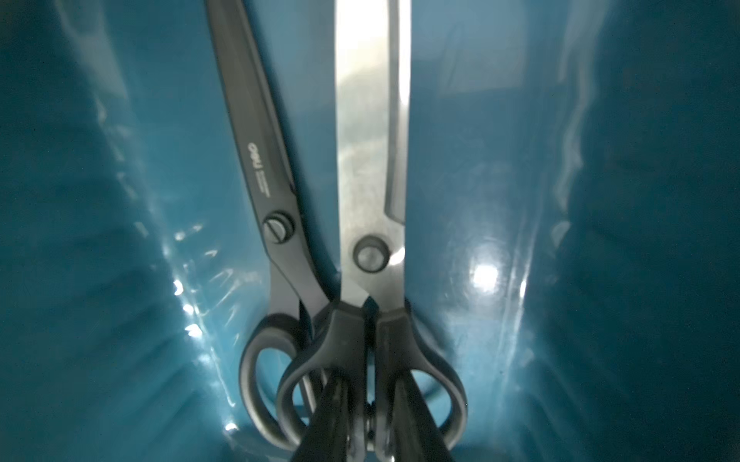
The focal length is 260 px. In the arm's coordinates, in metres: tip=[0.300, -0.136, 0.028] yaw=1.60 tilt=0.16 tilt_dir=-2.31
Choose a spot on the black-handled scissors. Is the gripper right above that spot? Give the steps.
Black-handled scissors: pixel (281, 332)
Spot straight below the gripper: (369, 375)
Gap right in the image ≈ -0.034 m
Gap up in the image ≈ 0.013 m
Image right, in the arm's axes = (cos(yaw), sin(yaw)) = (cos(1.60), sin(1.60)) = (-0.029, 1.000)
Image up, in the arm's axes = (-sin(yaw), cos(yaw)) = (-1.000, -0.029)
Move = gap right × image right + gap up × image up = -0.034 × (-0.029, 1.000) + 0.013 × (-1.000, -0.029) = (-0.012, -0.034) m
Goal = tip + move = (0.300, -0.136) + (-0.012, -0.034) = (0.288, -0.170) m
Distance to move = √((-0.012)² + (-0.034)²) = 0.036 m
Lined up (within 0.02 m)? 0.036 ≥ 0.02, so no
